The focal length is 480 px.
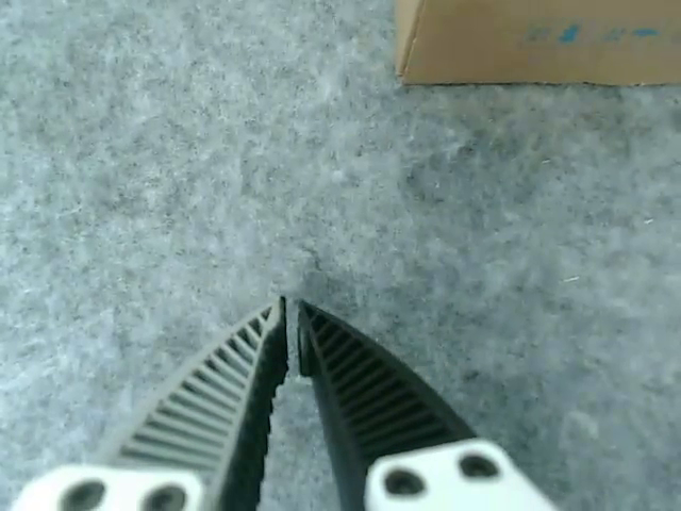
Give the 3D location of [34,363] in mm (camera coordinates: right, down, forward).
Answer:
(-104, 36, 164)

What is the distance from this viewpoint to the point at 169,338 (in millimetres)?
165

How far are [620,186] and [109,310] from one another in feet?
0.614

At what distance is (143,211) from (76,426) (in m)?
0.076

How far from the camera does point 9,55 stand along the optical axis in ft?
0.612

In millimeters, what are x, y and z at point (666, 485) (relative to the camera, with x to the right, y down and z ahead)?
(106, 73, 154)

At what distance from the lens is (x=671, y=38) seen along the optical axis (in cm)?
16.1

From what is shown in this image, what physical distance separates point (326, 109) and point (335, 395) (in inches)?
4.60

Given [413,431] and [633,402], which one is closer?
[413,431]

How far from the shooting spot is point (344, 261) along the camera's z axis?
0.556ft

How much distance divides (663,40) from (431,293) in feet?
0.382

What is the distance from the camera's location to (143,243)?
171 mm

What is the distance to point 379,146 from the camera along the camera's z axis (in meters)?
0.177

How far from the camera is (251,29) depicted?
0.187 metres

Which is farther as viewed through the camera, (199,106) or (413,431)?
(199,106)

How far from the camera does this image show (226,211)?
0.173 meters

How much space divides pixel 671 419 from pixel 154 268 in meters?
0.182

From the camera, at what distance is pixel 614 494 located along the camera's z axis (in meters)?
0.154

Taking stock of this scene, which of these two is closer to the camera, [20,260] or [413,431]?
[413,431]

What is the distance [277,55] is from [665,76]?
0.480 feet

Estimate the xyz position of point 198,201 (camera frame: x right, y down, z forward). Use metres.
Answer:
(-0.051, -0.021, 0.174)
